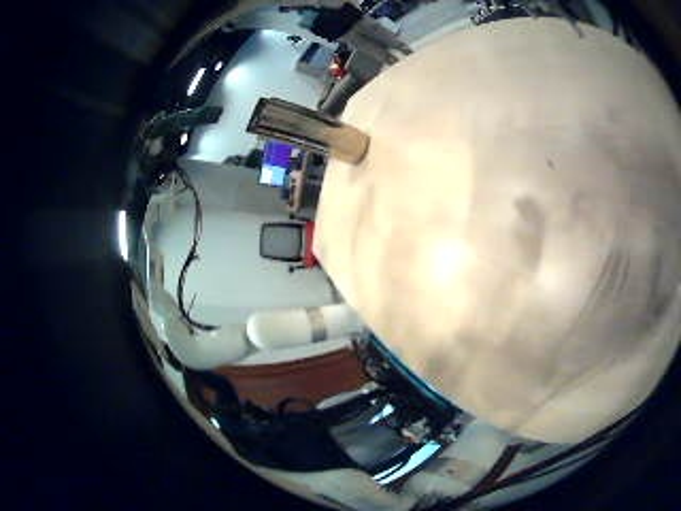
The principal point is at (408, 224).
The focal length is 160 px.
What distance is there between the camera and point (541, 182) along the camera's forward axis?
0.468 feet

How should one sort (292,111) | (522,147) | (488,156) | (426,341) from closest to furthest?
(522,147)
(488,156)
(426,341)
(292,111)

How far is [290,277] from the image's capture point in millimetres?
1704

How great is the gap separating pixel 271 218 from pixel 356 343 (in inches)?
100.87

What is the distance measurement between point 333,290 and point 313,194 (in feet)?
5.21

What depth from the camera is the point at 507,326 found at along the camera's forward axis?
14.9 centimetres

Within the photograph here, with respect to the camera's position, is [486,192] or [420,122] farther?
[420,122]

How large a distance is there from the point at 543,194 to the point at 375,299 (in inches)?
13.51

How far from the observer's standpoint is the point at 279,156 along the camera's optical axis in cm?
144.2

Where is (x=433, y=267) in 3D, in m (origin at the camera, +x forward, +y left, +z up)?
(0.232, -0.036, -0.063)

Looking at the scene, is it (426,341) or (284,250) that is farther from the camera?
(284,250)

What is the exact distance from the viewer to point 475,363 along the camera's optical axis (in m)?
0.16

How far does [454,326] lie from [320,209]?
2.213 feet

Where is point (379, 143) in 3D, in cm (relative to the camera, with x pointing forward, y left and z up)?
(36.9, 7.3, 20.3)

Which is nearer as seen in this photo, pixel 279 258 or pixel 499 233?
pixel 499 233

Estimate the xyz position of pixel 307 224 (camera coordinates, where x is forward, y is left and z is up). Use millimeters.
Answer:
(1601, 1139, 4)

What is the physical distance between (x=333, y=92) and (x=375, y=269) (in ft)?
12.09

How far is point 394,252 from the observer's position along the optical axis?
29.3 centimetres

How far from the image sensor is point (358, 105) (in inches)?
20.50

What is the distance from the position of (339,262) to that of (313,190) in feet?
8.18

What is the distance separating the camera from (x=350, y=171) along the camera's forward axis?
46.7cm

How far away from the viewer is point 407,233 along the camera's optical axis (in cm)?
27.5

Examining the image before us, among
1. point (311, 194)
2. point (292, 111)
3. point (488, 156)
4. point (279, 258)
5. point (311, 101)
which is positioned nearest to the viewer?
point (488, 156)
